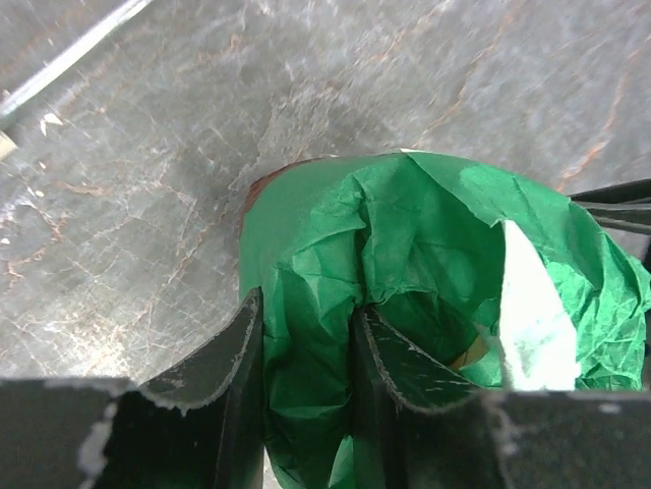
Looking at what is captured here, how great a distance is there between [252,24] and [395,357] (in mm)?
254

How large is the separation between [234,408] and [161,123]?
238 millimetres

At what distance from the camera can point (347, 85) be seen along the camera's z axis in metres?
0.297

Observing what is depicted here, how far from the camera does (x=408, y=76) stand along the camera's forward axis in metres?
0.312

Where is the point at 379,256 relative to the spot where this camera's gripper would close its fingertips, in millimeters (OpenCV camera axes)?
(19, -16, -33)

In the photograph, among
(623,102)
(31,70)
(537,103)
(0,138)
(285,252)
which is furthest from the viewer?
(623,102)

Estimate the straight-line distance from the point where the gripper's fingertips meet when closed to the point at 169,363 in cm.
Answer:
15.8

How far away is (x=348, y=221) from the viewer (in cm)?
11.5

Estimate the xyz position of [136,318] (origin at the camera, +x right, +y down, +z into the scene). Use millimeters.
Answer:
(-113, 44, 260)

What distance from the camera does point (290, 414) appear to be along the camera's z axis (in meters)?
0.108

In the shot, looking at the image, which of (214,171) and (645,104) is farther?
(645,104)

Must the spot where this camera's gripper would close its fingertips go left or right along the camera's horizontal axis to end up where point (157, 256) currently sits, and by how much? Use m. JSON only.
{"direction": "left", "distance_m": 0.097}

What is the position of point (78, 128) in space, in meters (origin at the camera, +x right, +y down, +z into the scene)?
(-0.141, -0.066, 0.247)

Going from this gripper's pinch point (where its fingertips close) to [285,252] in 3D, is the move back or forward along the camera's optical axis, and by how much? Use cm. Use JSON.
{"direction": "back", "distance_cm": 4.0}

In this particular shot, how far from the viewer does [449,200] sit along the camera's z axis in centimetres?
11.3

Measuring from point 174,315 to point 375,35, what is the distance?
0.750ft

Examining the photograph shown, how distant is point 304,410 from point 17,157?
22.7 cm

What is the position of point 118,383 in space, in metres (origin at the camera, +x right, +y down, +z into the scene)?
(-0.017, 0.011, 0.035)

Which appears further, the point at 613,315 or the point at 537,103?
the point at 537,103

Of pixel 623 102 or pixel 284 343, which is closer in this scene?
pixel 284 343

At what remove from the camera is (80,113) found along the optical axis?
24.7 centimetres

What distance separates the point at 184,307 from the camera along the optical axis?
0.268 metres

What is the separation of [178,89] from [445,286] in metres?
0.217

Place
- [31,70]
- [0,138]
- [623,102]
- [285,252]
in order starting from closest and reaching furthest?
[285,252], [0,138], [31,70], [623,102]

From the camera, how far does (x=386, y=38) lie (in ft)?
1.000

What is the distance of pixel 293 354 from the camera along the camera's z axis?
113 mm

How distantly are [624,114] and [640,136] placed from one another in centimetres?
2.6
